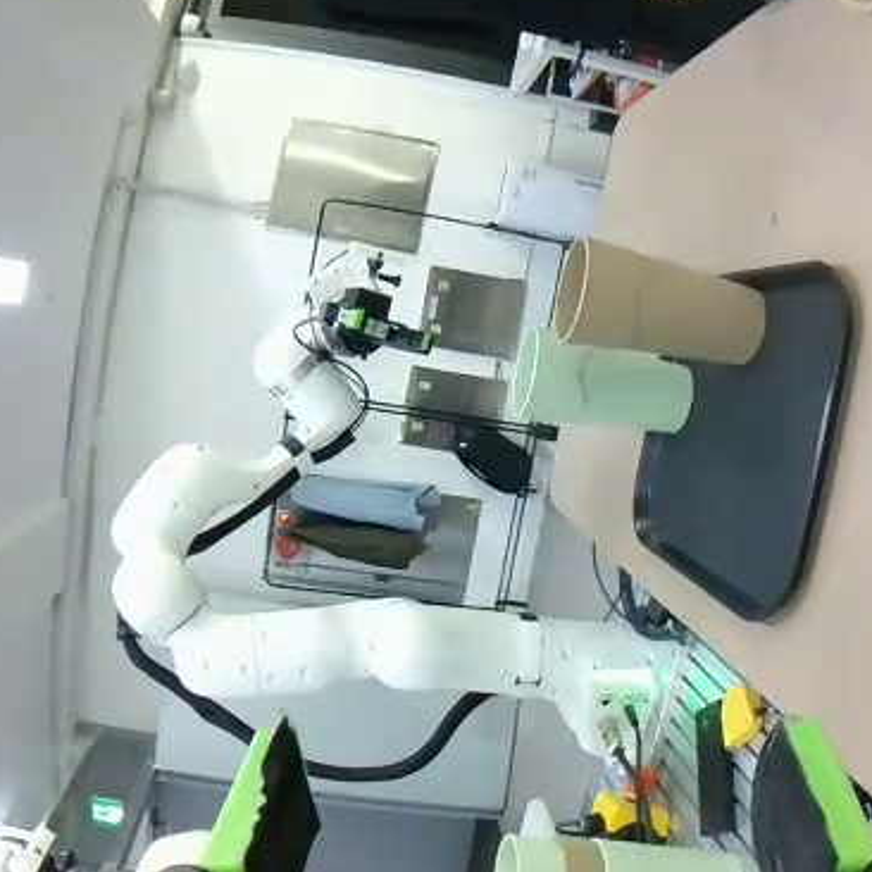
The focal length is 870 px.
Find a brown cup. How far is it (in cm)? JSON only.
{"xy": [625, 299], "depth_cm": 63.0}
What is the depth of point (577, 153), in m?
4.322
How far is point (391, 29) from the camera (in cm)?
251.2
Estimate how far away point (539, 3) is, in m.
2.195
